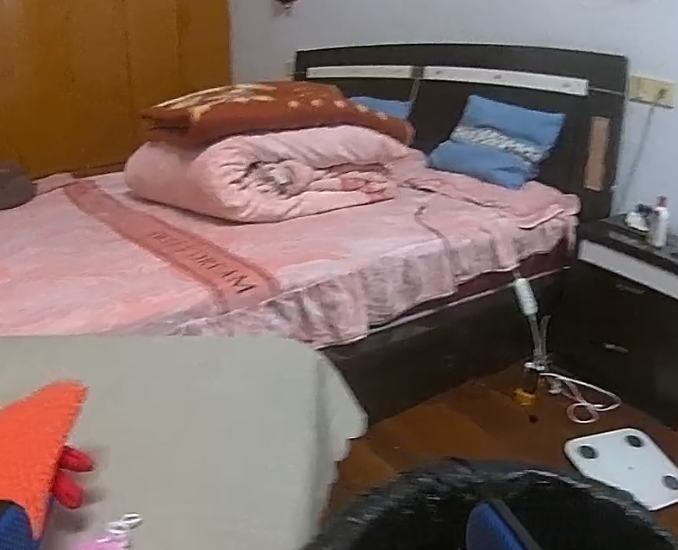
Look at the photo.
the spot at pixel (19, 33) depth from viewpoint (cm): 259.0
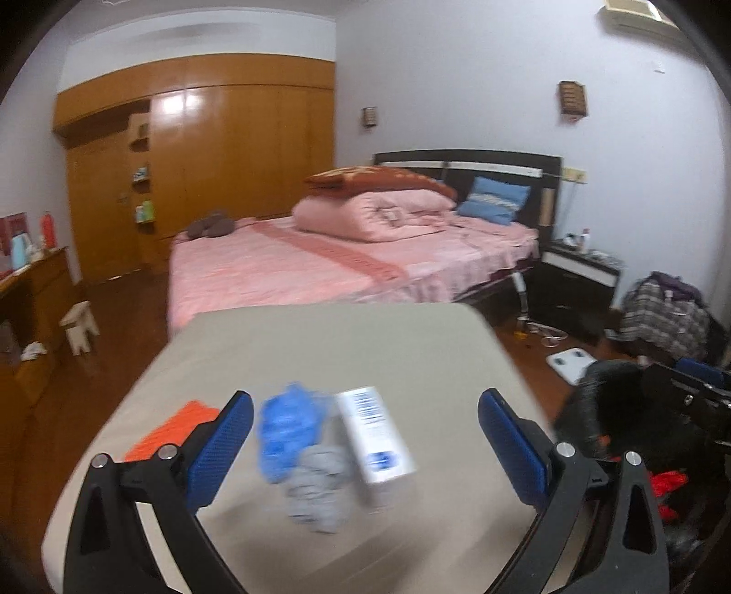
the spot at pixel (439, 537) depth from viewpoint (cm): 16.5
